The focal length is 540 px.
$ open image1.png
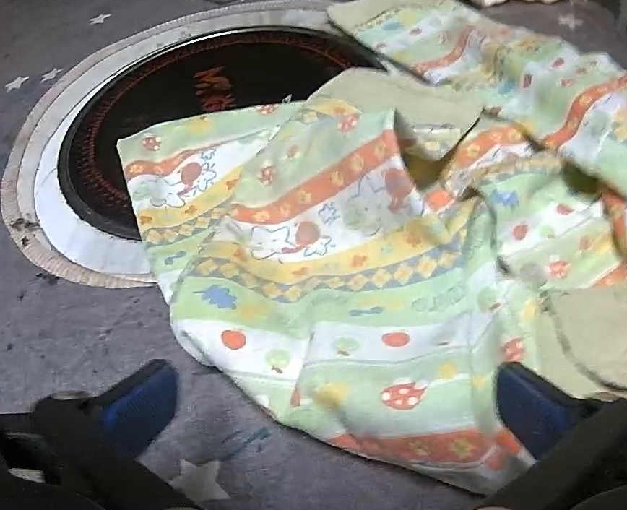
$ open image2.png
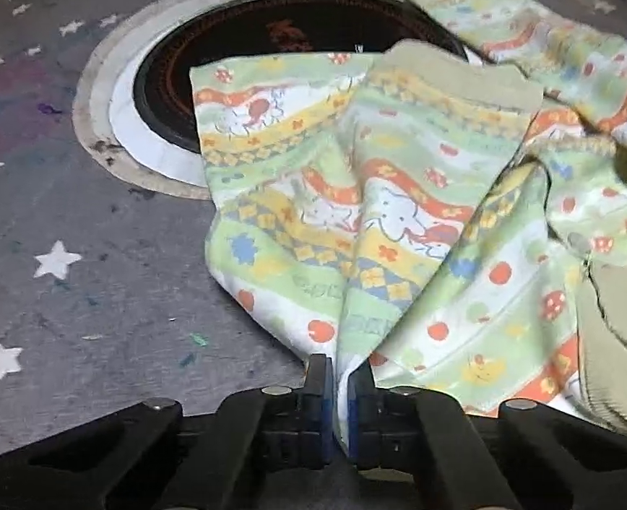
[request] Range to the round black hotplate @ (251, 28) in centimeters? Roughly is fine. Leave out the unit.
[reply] 40
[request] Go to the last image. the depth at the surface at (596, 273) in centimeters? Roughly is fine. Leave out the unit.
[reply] 20
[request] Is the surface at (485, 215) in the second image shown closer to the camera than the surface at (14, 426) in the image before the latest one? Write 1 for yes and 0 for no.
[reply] 0
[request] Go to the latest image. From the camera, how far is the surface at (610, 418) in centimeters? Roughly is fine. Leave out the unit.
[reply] 17
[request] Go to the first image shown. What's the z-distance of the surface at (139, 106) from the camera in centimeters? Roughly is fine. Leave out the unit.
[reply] 37
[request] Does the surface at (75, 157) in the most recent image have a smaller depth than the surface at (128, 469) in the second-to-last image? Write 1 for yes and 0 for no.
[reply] 0
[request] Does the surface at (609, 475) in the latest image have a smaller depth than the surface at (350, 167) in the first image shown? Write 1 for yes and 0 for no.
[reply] 1
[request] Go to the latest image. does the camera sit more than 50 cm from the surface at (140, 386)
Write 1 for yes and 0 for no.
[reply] 0
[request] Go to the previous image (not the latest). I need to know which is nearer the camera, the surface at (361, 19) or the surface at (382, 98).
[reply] surface at (382, 98)
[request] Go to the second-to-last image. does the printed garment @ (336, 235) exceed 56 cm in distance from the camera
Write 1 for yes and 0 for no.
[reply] 0
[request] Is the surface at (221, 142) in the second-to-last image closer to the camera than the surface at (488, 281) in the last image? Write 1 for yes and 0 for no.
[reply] 0
